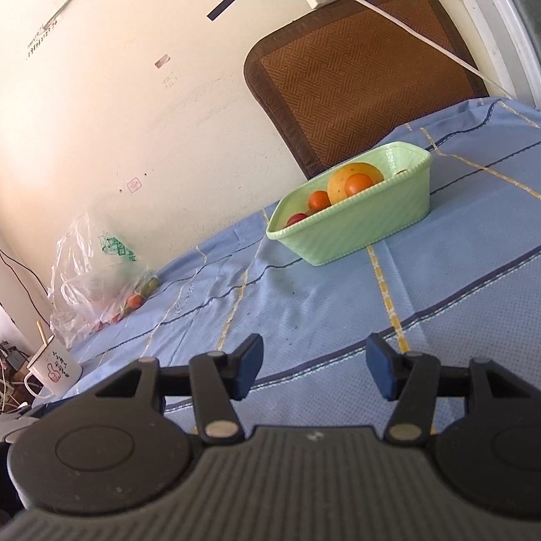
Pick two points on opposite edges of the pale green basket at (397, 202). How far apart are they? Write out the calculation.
True span ≈ 14.8 cm
Opposite edges: (279, 241), (429, 168)
Span in the image = √((429 − 279)² + (241 − 168)²) = 167 px
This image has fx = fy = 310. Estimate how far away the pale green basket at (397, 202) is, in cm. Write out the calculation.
Distance from the camera = focal length × true span ÷ span in the image = 310 × 14.8 ÷ 167 = 27.5 cm
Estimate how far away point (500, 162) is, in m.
0.287
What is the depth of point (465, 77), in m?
0.436
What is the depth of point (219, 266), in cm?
48.0
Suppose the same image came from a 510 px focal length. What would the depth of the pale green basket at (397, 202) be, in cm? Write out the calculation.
Distance from the camera = focal length × true span ÷ span in the image = 510 × 14.8 ÷ 167 = 45.2 cm
